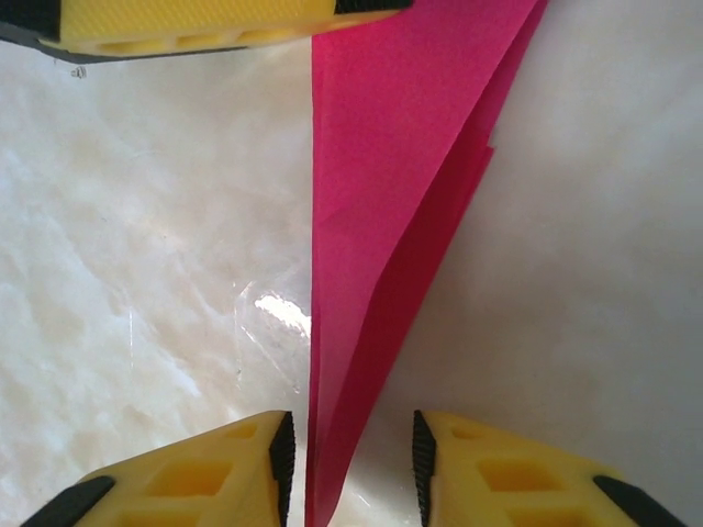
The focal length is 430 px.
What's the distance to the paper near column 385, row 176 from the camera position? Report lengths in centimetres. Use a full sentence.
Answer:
Measured from the camera, the paper near column 385, row 176 is 9cm away.
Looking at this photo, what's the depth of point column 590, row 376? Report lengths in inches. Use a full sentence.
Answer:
Point column 590, row 376 lies at roughly 3in from the camera.
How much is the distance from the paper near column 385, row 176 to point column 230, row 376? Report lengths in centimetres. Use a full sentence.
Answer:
The paper near column 385, row 176 and point column 230, row 376 are 7cm apart.
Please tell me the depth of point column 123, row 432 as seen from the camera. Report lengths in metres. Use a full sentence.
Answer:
Relative to the camera, point column 123, row 432 sits at a depth of 0.13m.
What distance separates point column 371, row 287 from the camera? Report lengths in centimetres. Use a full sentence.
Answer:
The camera is separated from point column 371, row 287 by 9cm.
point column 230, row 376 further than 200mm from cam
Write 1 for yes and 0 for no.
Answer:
0
